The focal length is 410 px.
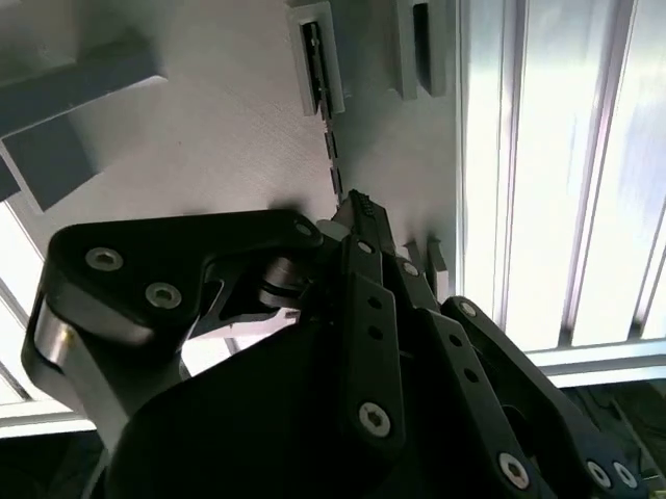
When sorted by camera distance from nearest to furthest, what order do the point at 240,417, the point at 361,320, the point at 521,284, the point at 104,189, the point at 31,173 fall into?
the point at 240,417 → the point at 361,320 → the point at 31,173 → the point at 104,189 → the point at 521,284

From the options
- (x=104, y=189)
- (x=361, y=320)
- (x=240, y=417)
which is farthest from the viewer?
(x=104, y=189)

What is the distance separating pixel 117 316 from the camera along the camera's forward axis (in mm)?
70

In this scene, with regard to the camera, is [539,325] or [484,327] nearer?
[484,327]

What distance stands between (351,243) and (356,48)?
0.269 ft

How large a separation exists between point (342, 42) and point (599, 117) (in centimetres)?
11.3

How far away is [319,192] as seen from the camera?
0.188 meters

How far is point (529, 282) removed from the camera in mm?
218

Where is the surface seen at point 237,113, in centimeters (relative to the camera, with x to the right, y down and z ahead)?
(-3.9, -5.5, 17.0)

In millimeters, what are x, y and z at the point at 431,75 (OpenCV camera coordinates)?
(34, -58, 139)

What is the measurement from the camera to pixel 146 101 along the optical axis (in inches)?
6.62

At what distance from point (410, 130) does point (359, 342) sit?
11.8 centimetres

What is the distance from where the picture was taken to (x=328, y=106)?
5.77 inches

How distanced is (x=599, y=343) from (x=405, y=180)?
163mm

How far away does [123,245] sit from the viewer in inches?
3.21

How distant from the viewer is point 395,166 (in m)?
0.181

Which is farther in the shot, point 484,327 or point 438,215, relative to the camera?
point 438,215

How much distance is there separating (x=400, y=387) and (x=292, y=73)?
13.1cm

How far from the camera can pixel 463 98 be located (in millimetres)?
170

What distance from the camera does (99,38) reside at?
0.157 m

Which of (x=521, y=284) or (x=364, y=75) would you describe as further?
(x=521, y=284)

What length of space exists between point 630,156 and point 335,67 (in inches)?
5.50

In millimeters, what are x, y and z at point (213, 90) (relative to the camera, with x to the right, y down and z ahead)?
(-47, -63, 166)
